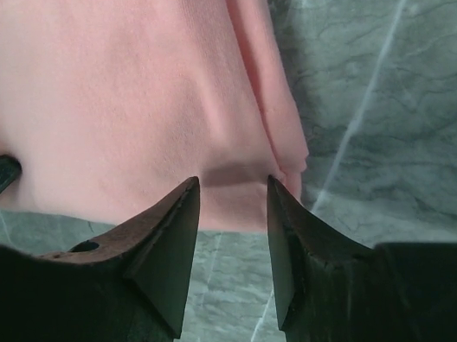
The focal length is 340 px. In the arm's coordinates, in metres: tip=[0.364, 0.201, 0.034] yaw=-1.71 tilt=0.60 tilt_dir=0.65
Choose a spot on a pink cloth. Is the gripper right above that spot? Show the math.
Pink cloth: at (120, 64)
Spot straight below the gripper: (237, 180)
Gap right in the picture ≈ -0.056 m
Gap up in the picture ≈ 0.048 m
Picture right, in the arm's axes = (cos(yaw), sin(yaw)) = (cos(-1.71), sin(-1.71)) = (-0.139, -0.990)
Picture up, in the arm's axes = (-sin(yaw), cos(yaw)) = (0.990, -0.139)
Move = gap right × picture right + gap up × picture up = -0.056 × (-0.139, -0.990) + 0.048 × (0.990, -0.139) = (0.055, 0.049) m
New position = tip + move = (0.364, 0.201) + (0.055, 0.049) = (0.419, 0.250) m
Distance to move = √(0.055² + 0.049²) = 0.074 m
Lined up (within 0.02 m)? 0.074 ≥ 0.02, so no
